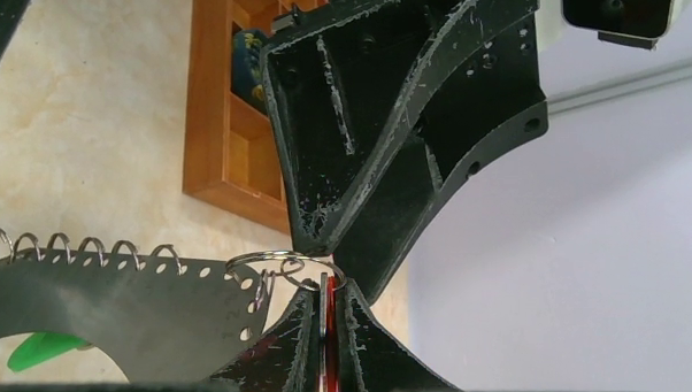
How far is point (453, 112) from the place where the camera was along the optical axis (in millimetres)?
211

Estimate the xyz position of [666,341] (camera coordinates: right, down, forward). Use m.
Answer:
(0.459, 0.209, 0.699)

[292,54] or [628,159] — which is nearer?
[292,54]

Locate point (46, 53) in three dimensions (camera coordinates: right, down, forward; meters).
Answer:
(-0.216, -0.102, 0.359)

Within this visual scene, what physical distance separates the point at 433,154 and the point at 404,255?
0.044m

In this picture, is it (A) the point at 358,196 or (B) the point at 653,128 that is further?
(B) the point at 653,128

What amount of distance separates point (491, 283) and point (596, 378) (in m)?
0.215

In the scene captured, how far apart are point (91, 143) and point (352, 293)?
32.2 centimetres

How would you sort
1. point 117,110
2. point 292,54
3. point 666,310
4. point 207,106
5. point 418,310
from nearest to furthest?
point 292,54 → point 117,110 → point 207,106 → point 666,310 → point 418,310

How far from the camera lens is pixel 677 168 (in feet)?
2.640

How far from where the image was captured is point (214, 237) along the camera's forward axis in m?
0.472

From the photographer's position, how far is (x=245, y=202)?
0.478 meters

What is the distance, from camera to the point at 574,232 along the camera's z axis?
829 mm

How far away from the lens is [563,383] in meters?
0.729

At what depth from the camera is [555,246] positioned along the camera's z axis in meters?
0.832

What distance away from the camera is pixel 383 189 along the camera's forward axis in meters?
0.195

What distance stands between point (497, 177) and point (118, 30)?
0.711 meters
